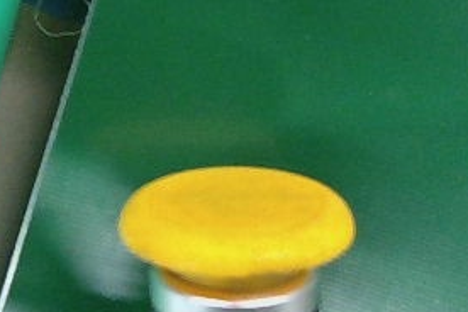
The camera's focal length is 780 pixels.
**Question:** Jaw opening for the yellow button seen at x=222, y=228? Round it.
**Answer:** Approximately 4 centimeters.

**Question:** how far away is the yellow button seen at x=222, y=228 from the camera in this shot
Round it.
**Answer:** Looks like 13 centimeters.

